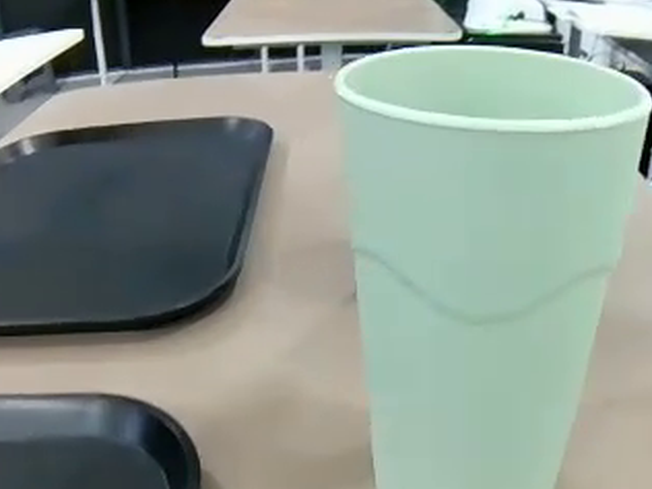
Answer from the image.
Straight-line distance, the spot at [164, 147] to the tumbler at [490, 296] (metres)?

0.51 metres

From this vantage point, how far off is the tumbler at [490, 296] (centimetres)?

19 centimetres

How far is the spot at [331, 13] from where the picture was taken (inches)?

79 inches

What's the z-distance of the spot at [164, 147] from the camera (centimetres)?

66 centimetres

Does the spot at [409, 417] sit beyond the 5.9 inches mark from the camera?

Yep

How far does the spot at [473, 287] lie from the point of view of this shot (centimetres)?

19 centimetres

